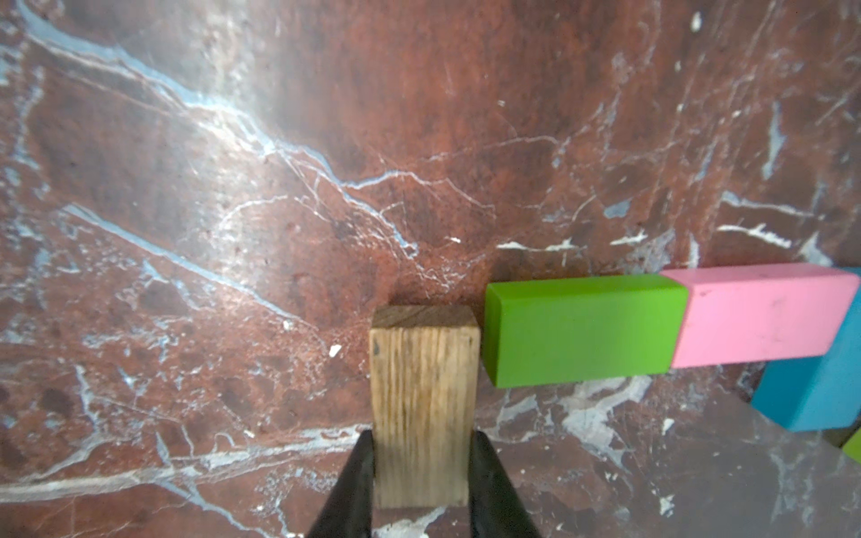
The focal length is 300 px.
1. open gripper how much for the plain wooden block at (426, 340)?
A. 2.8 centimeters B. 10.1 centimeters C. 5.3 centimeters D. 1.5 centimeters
A
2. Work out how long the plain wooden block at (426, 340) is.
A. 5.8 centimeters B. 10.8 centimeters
A
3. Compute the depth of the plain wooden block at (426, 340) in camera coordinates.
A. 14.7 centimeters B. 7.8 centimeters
B
